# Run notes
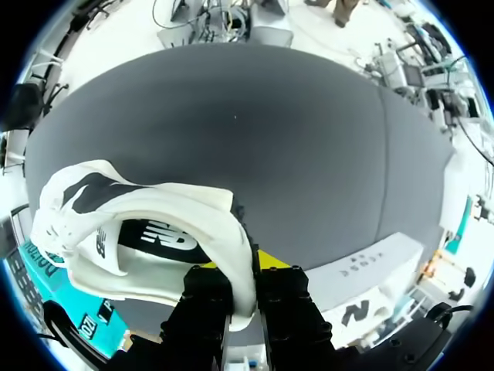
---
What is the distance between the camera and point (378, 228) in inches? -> 10.9 inches.
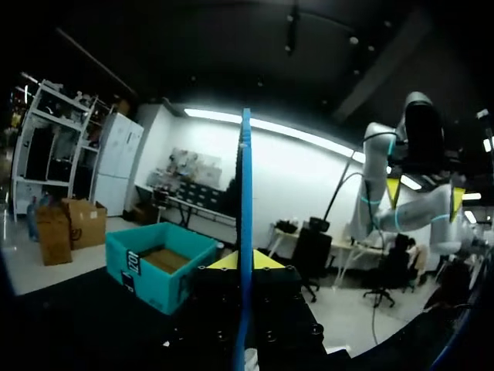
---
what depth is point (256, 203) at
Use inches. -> 121.0 inches.
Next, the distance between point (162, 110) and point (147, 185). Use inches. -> 67.9 inches.
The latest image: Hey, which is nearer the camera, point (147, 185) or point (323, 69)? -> Point (323, 69).
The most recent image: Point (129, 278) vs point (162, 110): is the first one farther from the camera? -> No.
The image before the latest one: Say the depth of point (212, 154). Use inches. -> 8.4 inches.
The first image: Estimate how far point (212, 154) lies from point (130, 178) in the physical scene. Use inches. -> 5.5 inches.
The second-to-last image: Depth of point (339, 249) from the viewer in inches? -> 10.6 inches.
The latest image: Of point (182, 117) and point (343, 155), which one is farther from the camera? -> Point (182, 117).
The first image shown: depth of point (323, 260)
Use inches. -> 10.6 inches.
